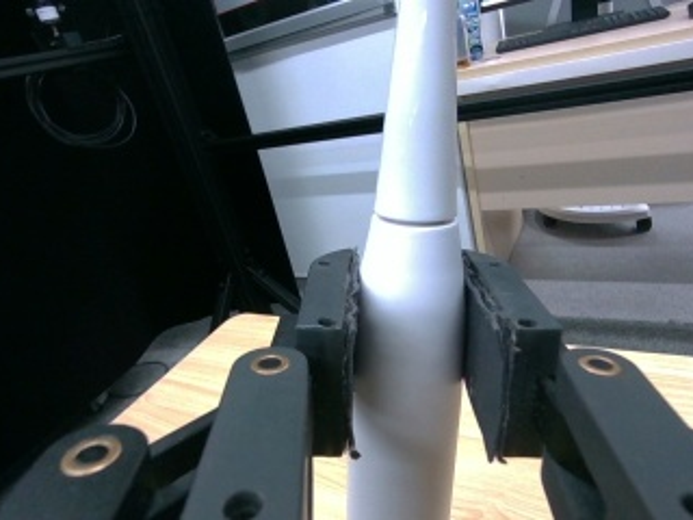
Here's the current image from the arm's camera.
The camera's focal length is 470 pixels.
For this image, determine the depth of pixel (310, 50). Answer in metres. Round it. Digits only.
1.4
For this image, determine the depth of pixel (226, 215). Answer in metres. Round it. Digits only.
1.5
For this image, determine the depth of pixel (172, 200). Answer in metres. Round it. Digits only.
1.5
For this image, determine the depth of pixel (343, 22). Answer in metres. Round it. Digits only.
1.3
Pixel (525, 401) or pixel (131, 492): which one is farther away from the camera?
pixel (525, 401)
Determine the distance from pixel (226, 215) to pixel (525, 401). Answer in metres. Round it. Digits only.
1.5
